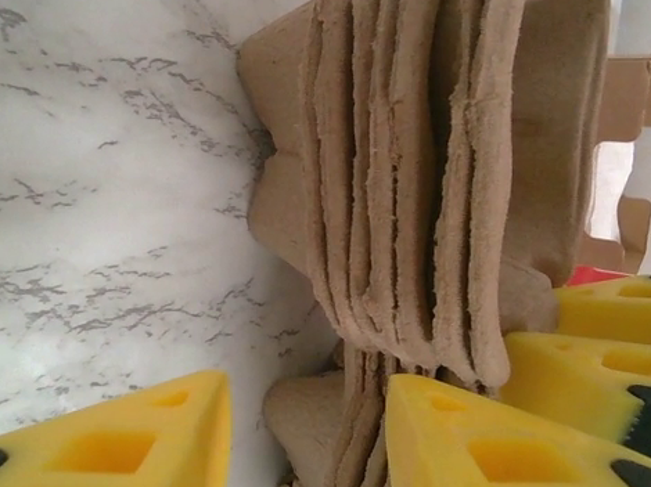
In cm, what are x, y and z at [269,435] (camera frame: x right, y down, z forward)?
(-1.9, 6.5, 18.3)

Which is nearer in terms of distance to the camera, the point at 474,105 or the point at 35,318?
the point at 474,105

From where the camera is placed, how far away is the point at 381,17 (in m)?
0.089

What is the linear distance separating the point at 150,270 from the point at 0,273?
36 mm

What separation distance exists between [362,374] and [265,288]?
0.165 feet

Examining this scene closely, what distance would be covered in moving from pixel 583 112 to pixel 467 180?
0.090 metres

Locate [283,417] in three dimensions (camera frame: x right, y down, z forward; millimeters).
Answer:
(-13, 53, 167)

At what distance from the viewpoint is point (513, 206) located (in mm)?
169

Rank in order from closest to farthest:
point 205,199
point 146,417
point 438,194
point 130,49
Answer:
point 146,417 → point 438,194 → point 130,49 → point 205,199

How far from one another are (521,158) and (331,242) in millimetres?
84

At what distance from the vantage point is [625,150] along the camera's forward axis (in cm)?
55.8

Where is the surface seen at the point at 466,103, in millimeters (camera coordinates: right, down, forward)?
(22, -22, 86)

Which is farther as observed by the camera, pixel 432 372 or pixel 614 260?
pixel 614 260

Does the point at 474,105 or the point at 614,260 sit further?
the point at 614,260

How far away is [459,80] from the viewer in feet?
0.284

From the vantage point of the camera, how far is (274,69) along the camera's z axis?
0.423 ft

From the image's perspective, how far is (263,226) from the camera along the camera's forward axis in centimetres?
15.1

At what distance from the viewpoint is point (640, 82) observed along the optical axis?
1.354 ft

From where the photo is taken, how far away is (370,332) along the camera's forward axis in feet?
0.362

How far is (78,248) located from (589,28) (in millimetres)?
141

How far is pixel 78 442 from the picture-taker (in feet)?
0.224

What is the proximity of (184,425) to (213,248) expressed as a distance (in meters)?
0.082

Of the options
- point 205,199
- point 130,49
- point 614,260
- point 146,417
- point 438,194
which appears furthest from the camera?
point 614,260
